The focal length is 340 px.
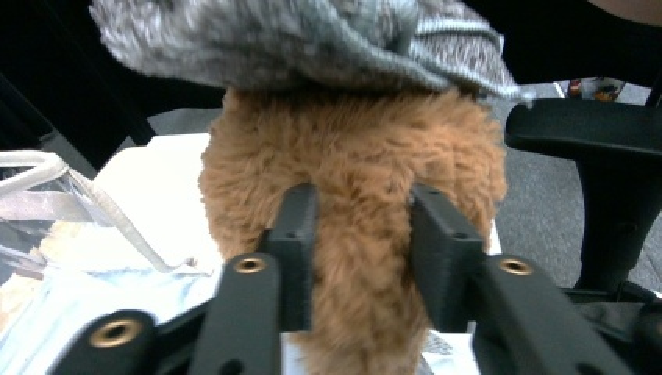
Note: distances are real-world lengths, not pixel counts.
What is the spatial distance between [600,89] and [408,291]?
1.66 metres

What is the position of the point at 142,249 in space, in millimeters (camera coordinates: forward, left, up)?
(254, 142, -47)

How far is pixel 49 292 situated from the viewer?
37.7 cm

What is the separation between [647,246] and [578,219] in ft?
0.54

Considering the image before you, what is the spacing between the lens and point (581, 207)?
3.436 ft

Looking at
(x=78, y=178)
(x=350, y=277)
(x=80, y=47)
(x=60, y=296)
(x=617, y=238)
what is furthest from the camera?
(x=80, y=47)

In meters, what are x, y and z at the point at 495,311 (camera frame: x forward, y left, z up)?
(0.062, -0.030, -0.023)

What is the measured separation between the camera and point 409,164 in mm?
111

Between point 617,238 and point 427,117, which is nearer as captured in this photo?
point 427,117

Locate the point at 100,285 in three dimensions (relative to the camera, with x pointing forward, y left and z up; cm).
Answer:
(37.1, 25.4, -10.8)

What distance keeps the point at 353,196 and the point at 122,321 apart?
0.07 meters

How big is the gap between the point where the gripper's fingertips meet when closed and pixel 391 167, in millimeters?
18

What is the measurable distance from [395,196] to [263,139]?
63mm

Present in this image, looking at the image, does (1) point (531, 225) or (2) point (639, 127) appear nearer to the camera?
(2) point (639, 127)

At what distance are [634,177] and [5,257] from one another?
63.8cm

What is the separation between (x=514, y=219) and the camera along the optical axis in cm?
106.7

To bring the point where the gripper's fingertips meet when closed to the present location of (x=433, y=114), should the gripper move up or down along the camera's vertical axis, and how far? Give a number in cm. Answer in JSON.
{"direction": "up", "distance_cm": 3.5}

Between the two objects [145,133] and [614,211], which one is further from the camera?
[145,133]

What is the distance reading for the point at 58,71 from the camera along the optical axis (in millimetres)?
1291

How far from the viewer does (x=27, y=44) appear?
1.19m

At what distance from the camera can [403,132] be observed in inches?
4.98

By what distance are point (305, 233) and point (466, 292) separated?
0.04 metres

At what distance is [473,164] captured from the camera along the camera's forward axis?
0.12 metres

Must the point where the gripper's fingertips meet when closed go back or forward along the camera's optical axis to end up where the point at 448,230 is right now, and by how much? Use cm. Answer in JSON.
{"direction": "back", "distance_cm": 3.8}

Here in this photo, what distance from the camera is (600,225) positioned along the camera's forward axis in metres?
0.41

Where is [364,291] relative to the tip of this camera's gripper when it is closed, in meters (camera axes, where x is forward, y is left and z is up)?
(-0.020, 0.000, -0.021)

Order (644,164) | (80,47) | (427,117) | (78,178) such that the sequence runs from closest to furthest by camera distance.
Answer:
(427,117)
(78,178)
(644,164)
(80,47)
